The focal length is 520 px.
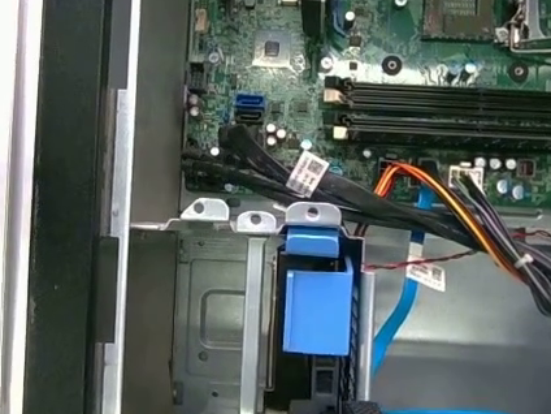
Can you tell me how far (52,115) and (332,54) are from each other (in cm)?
19.3

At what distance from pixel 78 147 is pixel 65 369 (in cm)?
6.4

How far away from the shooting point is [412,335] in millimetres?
313

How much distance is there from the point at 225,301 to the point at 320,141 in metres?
0.113

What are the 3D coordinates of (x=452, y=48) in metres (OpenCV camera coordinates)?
(0.105, -0.093, 0.302)

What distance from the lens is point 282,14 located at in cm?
30.9

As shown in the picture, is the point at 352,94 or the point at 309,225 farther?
the point at 352,94

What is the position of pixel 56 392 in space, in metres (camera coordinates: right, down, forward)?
(-0.063, 0.054, 0.149)

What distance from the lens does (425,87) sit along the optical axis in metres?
0.296

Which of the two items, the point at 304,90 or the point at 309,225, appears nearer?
the point at 309,225

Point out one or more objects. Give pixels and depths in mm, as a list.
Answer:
- disk (316,313): 161 mm

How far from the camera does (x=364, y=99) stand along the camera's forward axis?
0.296 metres

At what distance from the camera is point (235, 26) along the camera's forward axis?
310mm

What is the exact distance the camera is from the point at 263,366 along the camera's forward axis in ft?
0.548

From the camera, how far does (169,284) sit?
0.985ft

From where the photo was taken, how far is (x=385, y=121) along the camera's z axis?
0.294 metres

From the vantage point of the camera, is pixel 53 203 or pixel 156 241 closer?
pixel 53 203

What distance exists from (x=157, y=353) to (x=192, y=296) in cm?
5.1
